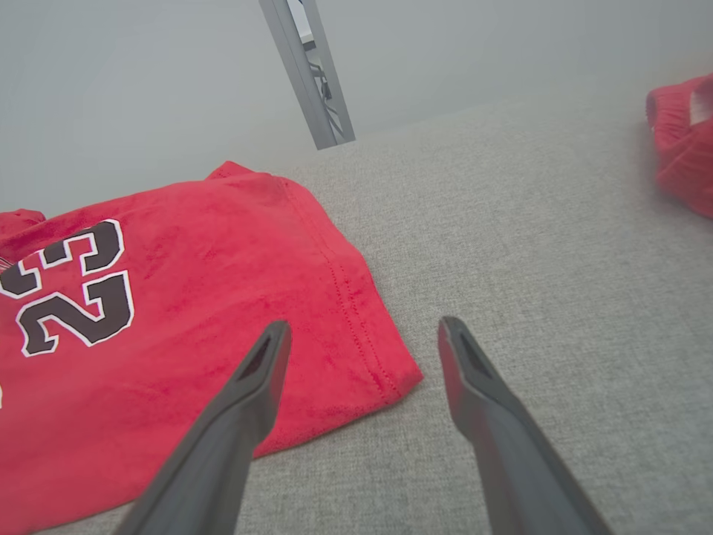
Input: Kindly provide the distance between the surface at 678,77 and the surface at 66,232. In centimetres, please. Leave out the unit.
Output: 45.0
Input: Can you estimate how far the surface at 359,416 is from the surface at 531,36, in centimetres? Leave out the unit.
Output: 57.6
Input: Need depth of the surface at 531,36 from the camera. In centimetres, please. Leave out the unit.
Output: 51.1
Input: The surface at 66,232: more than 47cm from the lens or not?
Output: No
